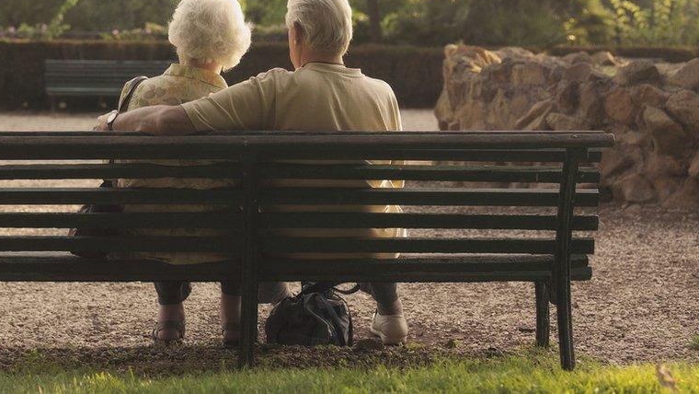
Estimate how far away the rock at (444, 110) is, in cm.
997.7
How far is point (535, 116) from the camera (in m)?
8.117
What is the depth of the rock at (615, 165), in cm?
765.2
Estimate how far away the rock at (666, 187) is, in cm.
739.1
